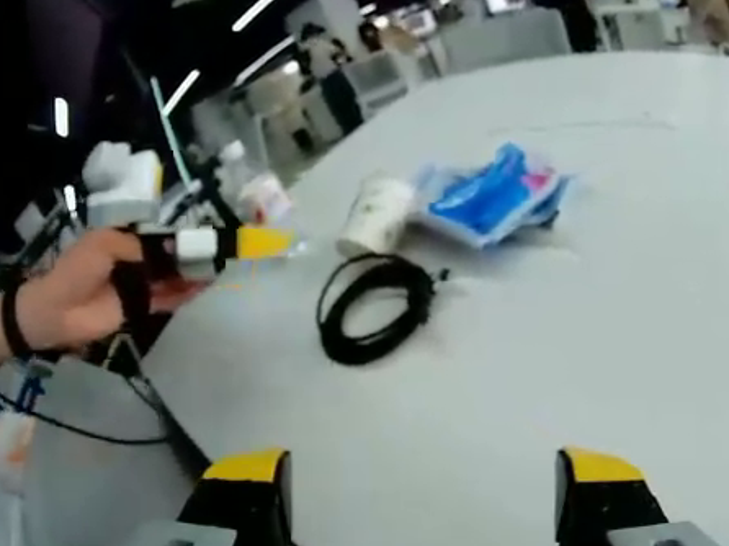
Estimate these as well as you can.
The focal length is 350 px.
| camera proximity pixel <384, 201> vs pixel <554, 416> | Pixel <554, 416>. |
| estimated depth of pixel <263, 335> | 37.1 cm. |
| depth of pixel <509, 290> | 24.7 cm. |
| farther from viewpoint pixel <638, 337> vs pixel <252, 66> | Pixel <252, 66>. |
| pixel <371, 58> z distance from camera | 241.1 cm. |
